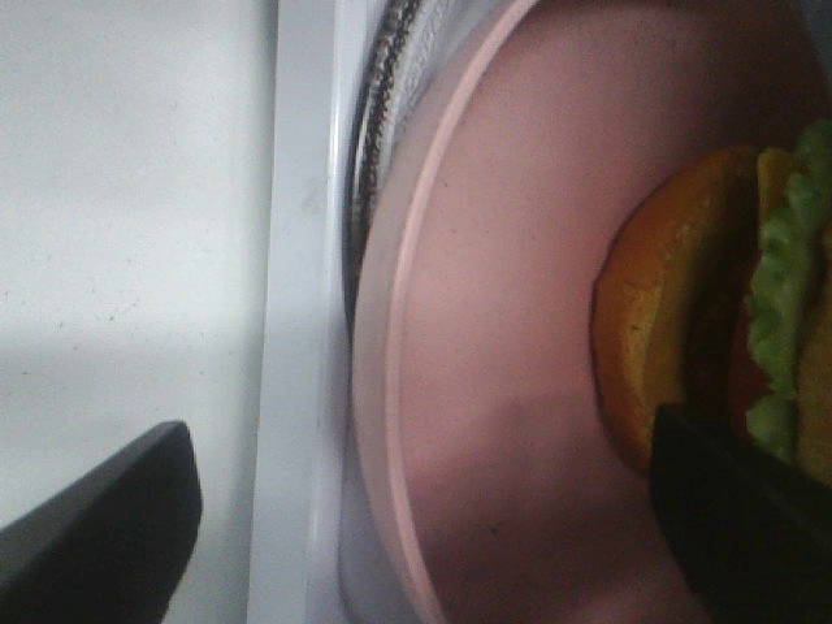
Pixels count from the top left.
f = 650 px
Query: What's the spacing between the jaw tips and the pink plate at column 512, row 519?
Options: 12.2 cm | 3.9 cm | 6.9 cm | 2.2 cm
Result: 6.9 cm
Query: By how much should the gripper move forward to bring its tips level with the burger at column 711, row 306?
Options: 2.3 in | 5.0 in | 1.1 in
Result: 2.3 in
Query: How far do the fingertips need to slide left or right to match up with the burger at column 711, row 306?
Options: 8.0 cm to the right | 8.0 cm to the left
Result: 8.0 cm to the right
